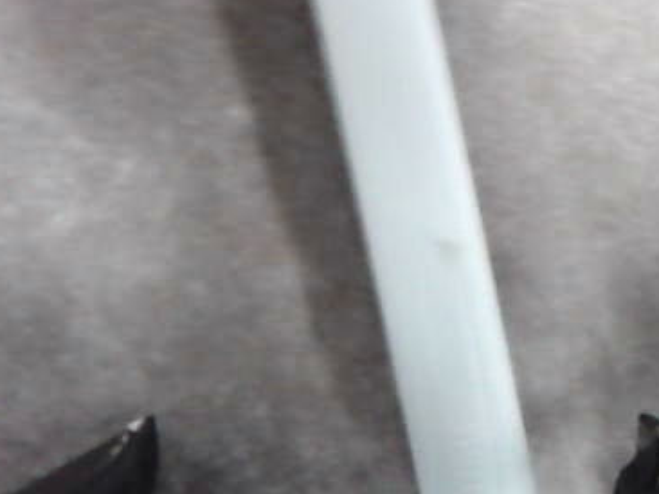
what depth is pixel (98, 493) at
The depth is 11.1cm.
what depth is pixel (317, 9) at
The depth is 13.6cm.
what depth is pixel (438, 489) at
The depth is 12.7cm.
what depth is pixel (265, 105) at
The depth is 15.1cm.
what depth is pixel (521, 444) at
The depth is 13.0cm.
